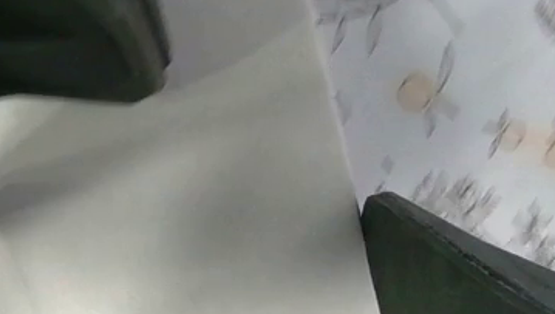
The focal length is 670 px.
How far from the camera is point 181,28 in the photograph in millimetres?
141

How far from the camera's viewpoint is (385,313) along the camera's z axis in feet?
0.467

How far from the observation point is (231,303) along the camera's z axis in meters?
0.156

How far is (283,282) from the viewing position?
15.6 centimetres

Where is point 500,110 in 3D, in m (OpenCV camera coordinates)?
(0.056, -0.012, 0.181)

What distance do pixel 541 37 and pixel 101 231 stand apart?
0.119m

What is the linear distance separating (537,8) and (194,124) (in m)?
0.093

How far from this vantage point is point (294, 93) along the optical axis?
0.148m

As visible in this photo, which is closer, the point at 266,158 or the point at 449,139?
the point at 266,158

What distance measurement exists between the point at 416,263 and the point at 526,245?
78 millimetres

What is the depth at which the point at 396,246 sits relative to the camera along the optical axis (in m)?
0.134

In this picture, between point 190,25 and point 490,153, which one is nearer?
point 190,25

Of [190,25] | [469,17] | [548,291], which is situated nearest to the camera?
[548,291]

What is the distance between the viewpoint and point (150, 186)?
149 mm

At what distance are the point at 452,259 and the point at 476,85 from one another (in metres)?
0.081

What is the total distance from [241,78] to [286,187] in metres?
0.027

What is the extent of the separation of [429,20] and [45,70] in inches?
4.05

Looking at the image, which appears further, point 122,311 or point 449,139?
point 449,139

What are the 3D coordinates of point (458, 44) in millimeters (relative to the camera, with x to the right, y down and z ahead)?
(45, -29, 176)

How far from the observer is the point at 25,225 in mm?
149

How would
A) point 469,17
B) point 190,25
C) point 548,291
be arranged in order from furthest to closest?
point 469,17 → point 190,25 → point 548,291

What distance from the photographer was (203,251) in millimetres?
153

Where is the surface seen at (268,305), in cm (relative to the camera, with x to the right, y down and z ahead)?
(-0.3, 3.4, 15.7)
